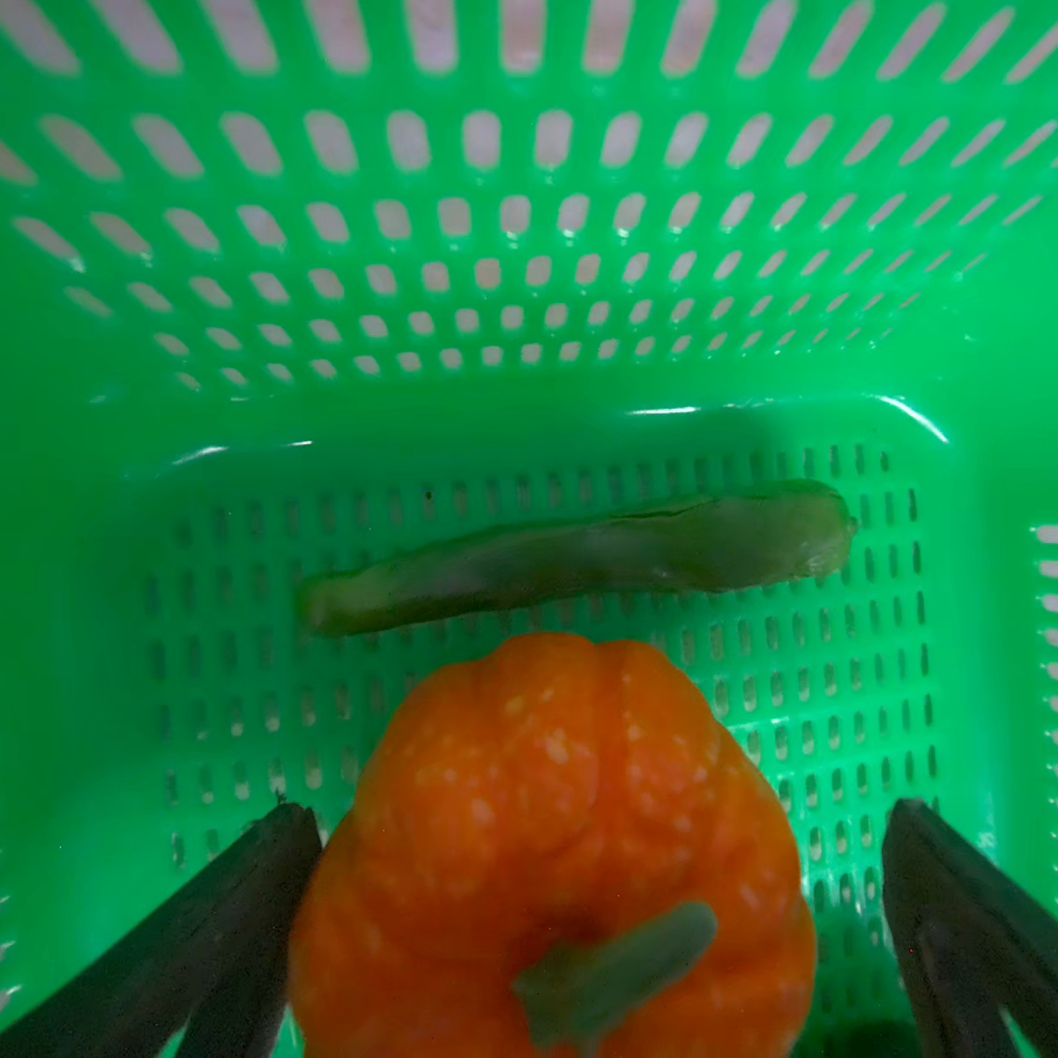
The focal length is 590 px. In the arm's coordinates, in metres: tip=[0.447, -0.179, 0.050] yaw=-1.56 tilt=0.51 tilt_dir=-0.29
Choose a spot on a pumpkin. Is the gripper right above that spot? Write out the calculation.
Pumpkin: pixel (562, 817)
Spot straight below the gripper: (588, 845)
Gap right in the picture ≈ -0.006 m
Gap up in the picture ≈ 0.013 m
Picture right, in the arm's axes = (cos(yaw), sin(yaw)) = (cos(-1.56), sin(-1.56)) = (0.011, -1.000)
Picture up, in the arm's axes = (-sin(yaw), cos(yaw)) = (1.000, 0.011)
Move = gap right × picture right + gap up × picture up = -0.006 × (0.011, -1.000) + 0.013 × (1.000, 0.011) = (0.013, 0.006) m
Goal = tip + move = (0.447, -0.179) + (0.013, 0.006) = (0.460, -0.173) m
Length of the move = √(0.013² + 0.006²) = 0.014 m
Lined up (within 0.02 m)? 0.014 < 0.02, so yes
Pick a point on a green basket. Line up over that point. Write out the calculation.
Green basket: pixel (216, 299)
Spot straight below the gripper: (588, 845)
Gap right in the picture ≈ -0.050 m
Gap up in the picture ≈ 0.077 m
Picture right, in the arm's axes = (cos(yaw), sin(yaw)) = (cos(-1.56), sin(-1.56)) = (0.011, -1.000)
Picture up, in the arm's axes = (-sin(yaw), cos(yaw)) = (1.000, 0.011)
Move = gap right × picture right + gap up × picture up = -0.050 × (0.011, -1.000) + 0.077 × (1.000, 0.011) = (0.076, 0.051) m
Goal = tip + move = (0.447, -0.179) + (0.076, 0.051) = (0.523, -0.128) m
Length of the move = √(0.076² + 0.051²) = 0.092 m
Lined up already (within 0.02 m)? 0.092 ≥ 0.02, so no
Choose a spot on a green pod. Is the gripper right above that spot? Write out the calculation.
Green pod: pixel (769, 534)
Spot straight below the gripper: (588, 845)
Gap right in the picture ≈ 0.038 m
Gap up in the picture ≈ 0.046 m
Picture right, in the arm's axes = (cos(yaw), sin(yaw)) = (cos(-1.56), sin(-1.56)) = (0.011, -1.000)
Picture up, in the arm's axes = (-sin(yaw), cos(yaw)) = (1.000, 0.011)
Move = gap right × picture right + gap up × picture up = 0.038 × (0.011, -1.000) + 0.046 × (1.000, 0.011) = (0.046, -0.037) m
Goal = tip + move = (0.447, -0.179) + (0.046, -0.037) = (0.493, -0.216) m
Length of the move = √(0.046² + (-0.037)²) = 0.059 m
Lined up (within 0.02 m)? 0.059 ≥ 0.02, so no
